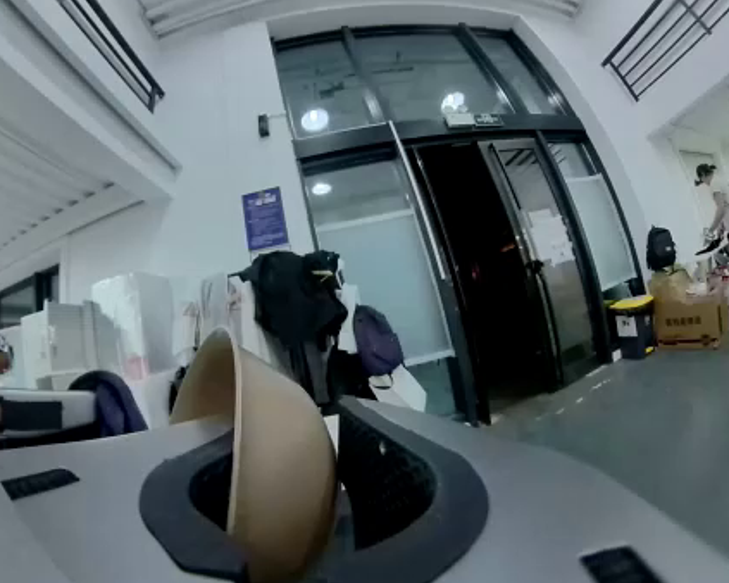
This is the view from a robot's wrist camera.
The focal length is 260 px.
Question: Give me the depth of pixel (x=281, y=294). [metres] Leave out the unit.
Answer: 1.29

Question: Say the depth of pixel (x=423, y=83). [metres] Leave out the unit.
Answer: 2.52

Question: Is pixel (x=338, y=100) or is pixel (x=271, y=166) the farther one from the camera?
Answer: pixel (x=338, y=100)

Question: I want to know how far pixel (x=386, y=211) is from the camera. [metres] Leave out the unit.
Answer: 2.26

